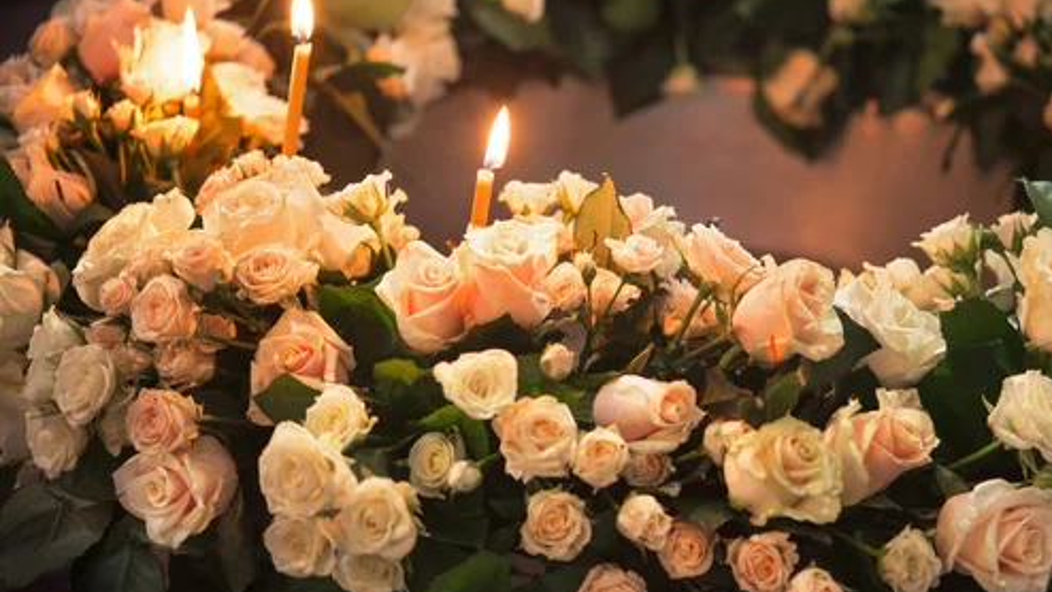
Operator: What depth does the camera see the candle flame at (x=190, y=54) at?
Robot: Approx. 1118 millimeters.
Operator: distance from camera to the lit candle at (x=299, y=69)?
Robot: Approx. 1072 millimeters.
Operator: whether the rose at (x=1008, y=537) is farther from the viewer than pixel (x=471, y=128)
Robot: Nope.
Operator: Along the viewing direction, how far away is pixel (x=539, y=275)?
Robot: Approx. 941 millimeters.
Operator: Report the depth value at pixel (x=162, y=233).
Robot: Approx. 971 millimeters.
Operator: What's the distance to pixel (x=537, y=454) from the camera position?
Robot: Approx. 899 millimeters.
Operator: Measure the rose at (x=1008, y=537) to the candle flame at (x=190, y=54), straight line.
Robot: Approx. 486 millimeters.
